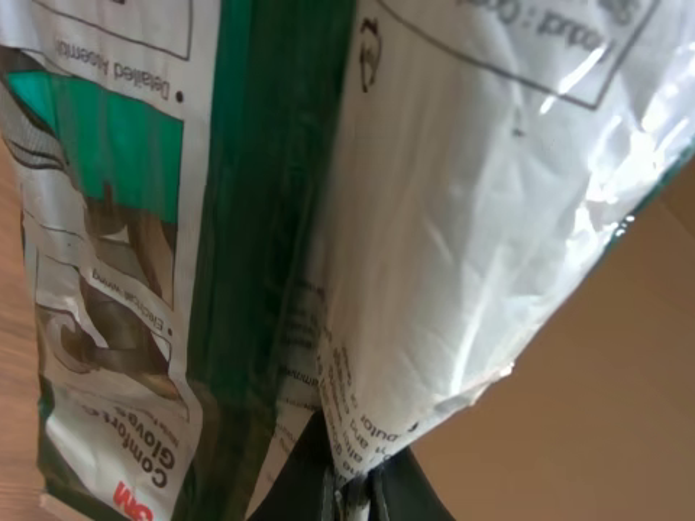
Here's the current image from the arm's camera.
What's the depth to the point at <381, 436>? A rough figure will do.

6 cm

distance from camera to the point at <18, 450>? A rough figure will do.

35 cm

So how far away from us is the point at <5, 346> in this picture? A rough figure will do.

38 cm

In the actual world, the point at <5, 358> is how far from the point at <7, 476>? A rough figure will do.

9 cm

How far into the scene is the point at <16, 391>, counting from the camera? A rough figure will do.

37 cm

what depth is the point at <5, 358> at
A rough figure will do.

37 cm

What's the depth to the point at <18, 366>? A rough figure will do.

38 cm

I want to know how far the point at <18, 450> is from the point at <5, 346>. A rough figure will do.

8 cm

